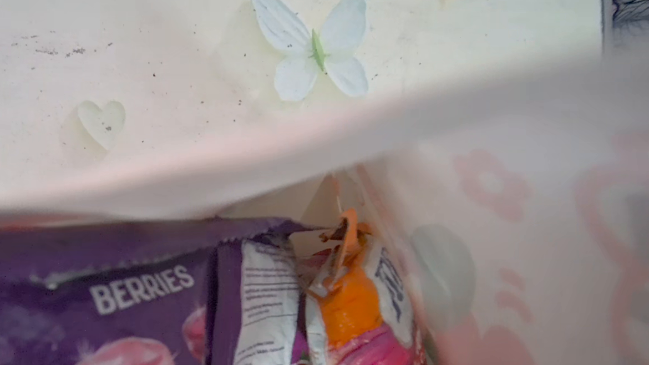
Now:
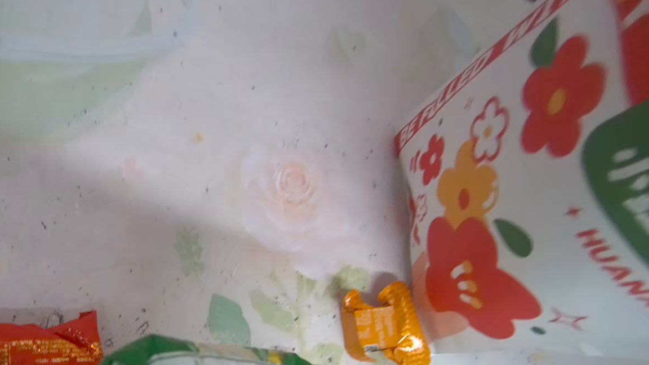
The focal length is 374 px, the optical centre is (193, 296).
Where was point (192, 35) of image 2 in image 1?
out of view
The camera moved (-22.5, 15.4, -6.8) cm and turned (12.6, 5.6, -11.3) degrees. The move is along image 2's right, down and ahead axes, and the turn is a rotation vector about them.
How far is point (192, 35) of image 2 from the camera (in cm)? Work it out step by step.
Same point in image 1: out of view, so can't triangulate
Estimated depth ≈ 29.5 cm
